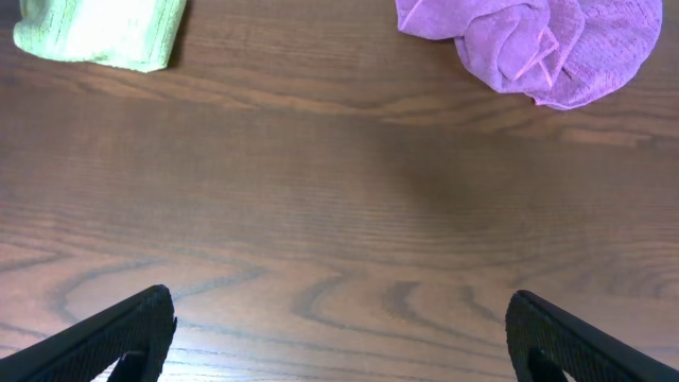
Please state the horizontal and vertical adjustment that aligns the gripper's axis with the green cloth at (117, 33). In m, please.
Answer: Move the gripper 0.240 m to the left and 0.072 m up.
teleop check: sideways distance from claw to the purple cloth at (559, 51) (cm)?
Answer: It's 26.0 cm to the right.
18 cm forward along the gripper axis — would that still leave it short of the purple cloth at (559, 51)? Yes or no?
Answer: yes
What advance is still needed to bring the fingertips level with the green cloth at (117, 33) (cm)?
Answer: Still 33.3 cm.
